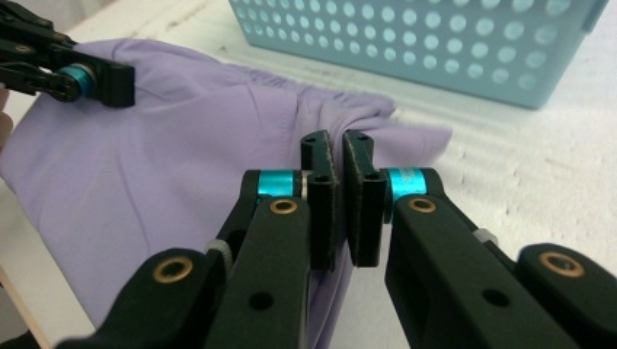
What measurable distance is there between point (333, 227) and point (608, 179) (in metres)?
0.17

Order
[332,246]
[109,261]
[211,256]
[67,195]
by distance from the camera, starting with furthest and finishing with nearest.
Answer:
[67,195]
[109,261]
[332,246]
[211,256]

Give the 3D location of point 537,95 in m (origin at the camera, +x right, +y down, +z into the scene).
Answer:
(0.142, -0.049, 0.192)

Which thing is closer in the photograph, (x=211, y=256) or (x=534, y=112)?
(x=211, y=256)

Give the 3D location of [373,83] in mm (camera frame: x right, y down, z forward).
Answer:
(52, -72, 249)

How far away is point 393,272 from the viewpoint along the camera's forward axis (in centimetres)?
7.9

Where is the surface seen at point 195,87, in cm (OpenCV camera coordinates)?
(-5.7, -4.5, 16.2)

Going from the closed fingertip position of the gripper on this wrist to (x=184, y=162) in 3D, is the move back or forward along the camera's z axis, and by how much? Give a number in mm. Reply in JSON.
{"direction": "forward", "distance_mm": 43}

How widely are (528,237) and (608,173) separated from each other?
6.1 cm

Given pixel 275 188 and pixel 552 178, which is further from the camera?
pixel 552 178

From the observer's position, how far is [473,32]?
0.604ft

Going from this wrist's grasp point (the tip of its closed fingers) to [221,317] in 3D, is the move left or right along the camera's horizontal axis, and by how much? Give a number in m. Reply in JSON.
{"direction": "left", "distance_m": 0.021}

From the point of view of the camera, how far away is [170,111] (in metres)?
0.16

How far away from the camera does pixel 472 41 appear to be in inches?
7.43

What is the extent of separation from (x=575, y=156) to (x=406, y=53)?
0.12m

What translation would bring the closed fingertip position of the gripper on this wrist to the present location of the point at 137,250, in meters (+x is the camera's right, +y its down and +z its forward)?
(-0.085, 0.026, 0.029)

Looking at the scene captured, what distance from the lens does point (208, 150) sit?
0.499 feet

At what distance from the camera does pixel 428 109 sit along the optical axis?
221 mm

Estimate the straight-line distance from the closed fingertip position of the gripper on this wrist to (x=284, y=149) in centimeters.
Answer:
4.5

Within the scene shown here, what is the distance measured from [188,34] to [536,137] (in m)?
0.37

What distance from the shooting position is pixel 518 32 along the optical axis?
0.558 ft

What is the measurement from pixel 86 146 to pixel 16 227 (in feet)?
0.46

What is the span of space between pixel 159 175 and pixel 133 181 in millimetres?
14

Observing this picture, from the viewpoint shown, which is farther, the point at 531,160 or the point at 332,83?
the point at 332,83

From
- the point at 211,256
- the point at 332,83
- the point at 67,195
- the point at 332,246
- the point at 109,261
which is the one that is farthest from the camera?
the point at 332,83

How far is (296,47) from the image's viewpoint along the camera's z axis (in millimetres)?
284

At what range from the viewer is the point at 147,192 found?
153mm
